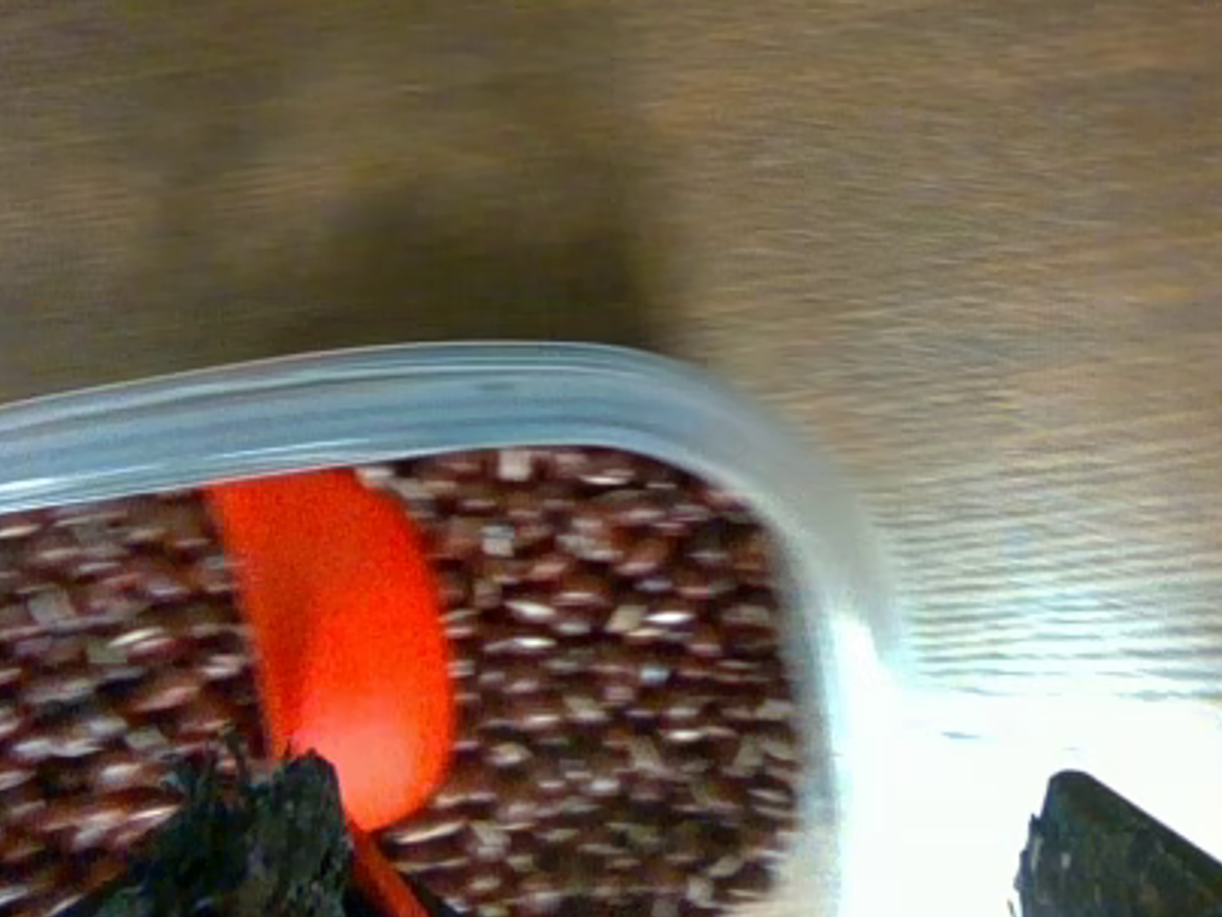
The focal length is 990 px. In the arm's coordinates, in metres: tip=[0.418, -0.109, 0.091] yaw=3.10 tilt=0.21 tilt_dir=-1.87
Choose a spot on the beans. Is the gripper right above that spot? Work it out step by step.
Beans: at (618, 703)
Where the gripper would land: (679, 591)
Error right in the picture ≈ -0.009 m
Error up in the picture ≈ -0.018 m
Picture right, in the arm's axes = (cos(yaw), sin(yaw)) = (cos(3.10), sin(3.10)) = (-0.999, 0.042)
Picture up, in the arm's axes = (-sin(yaw), cos(yaw)) = (-0.042, -0.999)
Move = error right · picture right + error up · picture up = -0.009 · (-0.999, 0.042) + (-0.018) · (-0.042, -0.999) = (0.010, 0.018) m
Target = tip + move = (0.418, -0.109) + (0.010, 0.018) = (0.428, -0.091) m
Length of the move = √(0.010² + 0.018²) = 0.021 m
Lined up (within 0.02 m)? 0.021 ≥ 0.02, so no
